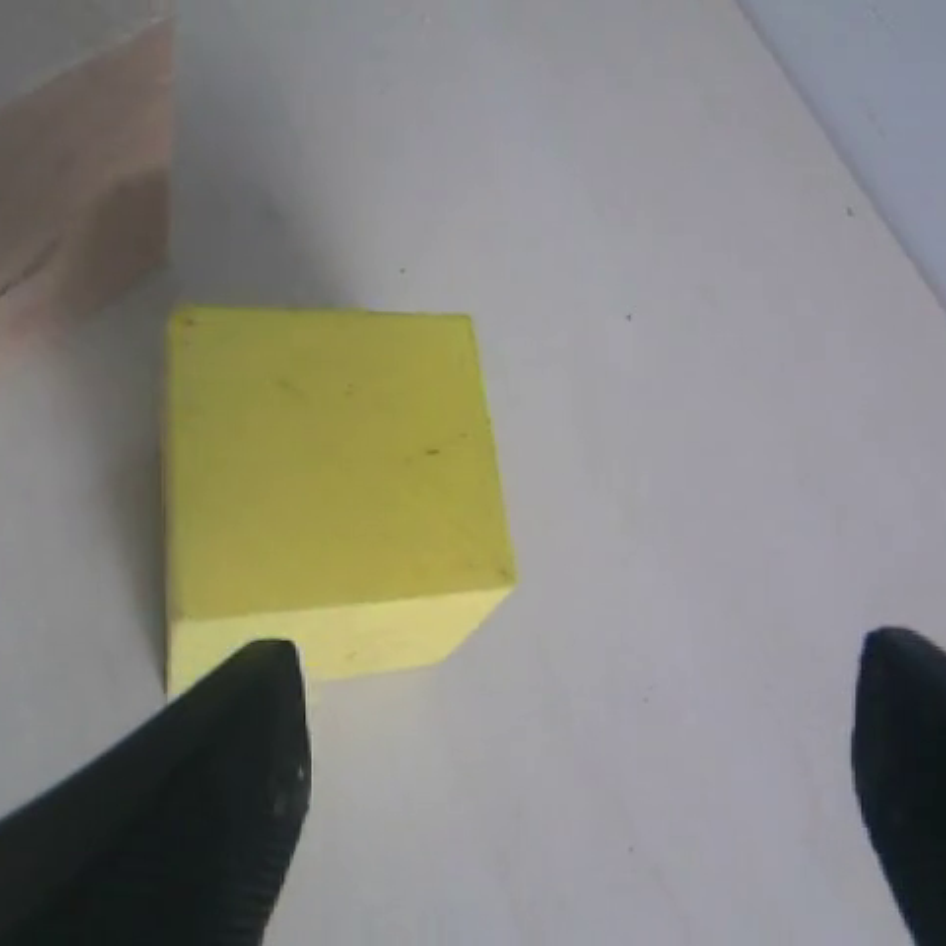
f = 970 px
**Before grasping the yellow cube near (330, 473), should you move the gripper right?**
No.

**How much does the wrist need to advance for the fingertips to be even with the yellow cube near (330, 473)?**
Around 6.1 centimetres.

